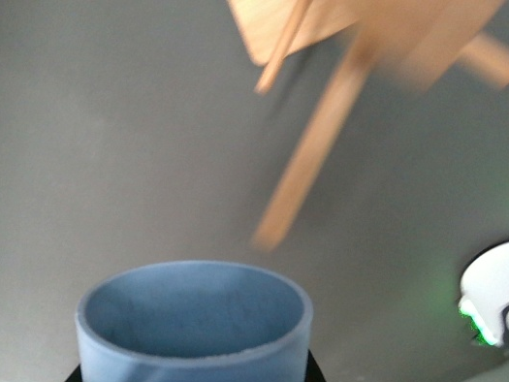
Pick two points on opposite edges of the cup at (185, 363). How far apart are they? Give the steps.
Real size ≈ 6.5 cm
Edges: (80, 363), (305, 363)
Apparent size = 305 - 80 = 225 px
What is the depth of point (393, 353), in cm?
72.4
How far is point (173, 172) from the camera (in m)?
0.515
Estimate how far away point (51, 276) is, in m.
0.682
